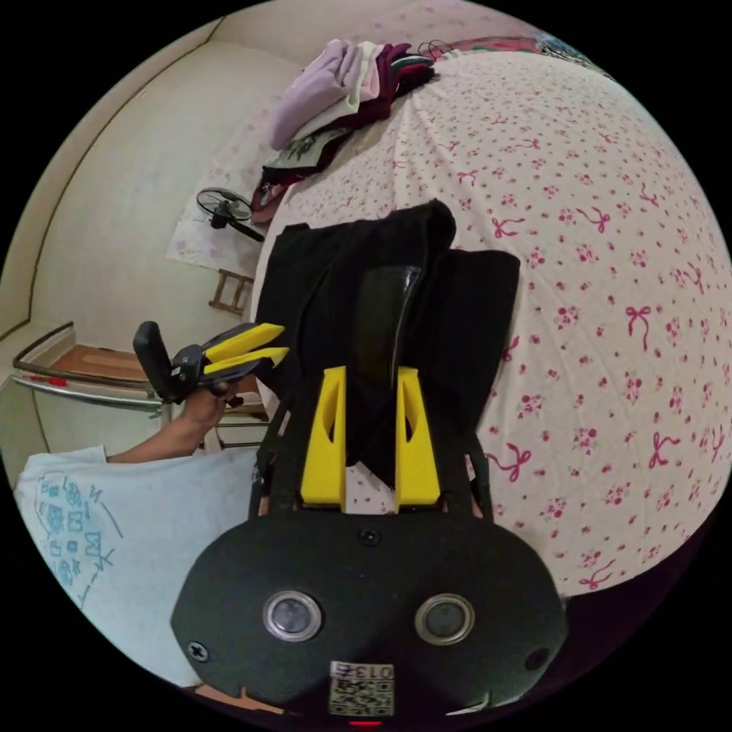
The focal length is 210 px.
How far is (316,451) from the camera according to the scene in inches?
2.86

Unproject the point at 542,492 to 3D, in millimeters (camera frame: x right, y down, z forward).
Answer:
(120, 83, 103)

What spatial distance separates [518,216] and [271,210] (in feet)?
5.956

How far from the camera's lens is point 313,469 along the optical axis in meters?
0.067

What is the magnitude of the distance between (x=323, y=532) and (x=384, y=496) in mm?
172

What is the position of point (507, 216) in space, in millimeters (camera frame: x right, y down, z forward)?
(123, -136, 135)

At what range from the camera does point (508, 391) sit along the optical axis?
0.132m

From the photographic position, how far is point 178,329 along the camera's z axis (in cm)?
135.9

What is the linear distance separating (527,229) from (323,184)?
488 mm

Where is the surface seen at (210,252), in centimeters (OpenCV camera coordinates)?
(-124.6, -94.7, 127.0)

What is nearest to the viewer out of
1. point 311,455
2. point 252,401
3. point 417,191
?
point 311,455

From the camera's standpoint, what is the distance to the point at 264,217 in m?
1.339

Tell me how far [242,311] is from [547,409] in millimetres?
2022

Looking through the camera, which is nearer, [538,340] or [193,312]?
[538,340]

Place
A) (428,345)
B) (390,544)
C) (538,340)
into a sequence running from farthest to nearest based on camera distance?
1. (428,345)
2. (538,340)
3. (390,544)

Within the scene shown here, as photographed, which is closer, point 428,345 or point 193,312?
point 428,345

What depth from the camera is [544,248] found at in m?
0.116

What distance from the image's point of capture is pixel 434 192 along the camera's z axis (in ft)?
0.618

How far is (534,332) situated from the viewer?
0.401ft

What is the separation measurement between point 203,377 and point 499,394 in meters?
0.288

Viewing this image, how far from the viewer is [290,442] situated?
75 mm

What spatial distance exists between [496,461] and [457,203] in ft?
0.787

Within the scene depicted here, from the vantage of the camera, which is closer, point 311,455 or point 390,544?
point 390,544
